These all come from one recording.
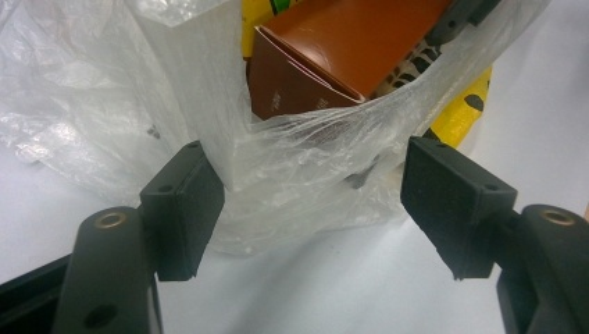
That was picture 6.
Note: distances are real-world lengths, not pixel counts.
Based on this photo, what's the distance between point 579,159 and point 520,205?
About 7.2 cm.

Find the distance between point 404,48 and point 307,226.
About 8.7 cm.

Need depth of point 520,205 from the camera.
About 16.3 cm.

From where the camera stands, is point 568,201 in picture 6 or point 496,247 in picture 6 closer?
Point 496,247 in picture 6.

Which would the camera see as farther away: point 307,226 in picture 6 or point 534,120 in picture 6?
Point 534,120 in picture 6.

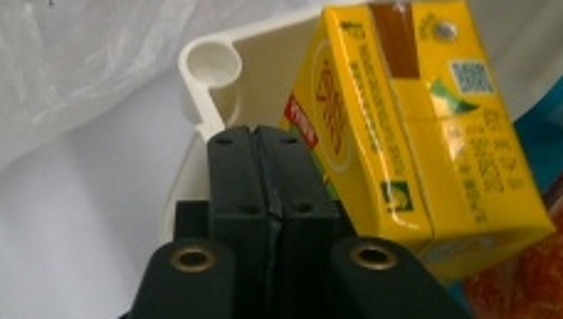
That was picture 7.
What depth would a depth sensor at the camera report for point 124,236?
About 21.2 cm.

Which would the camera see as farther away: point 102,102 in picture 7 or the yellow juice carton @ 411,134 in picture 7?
Point 102,102 in picture 7.

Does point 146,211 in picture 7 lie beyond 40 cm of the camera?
No.

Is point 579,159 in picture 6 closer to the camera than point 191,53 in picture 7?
No.

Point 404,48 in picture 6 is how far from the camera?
About 12.8 cm.

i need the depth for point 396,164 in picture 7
About 12.2 cm.

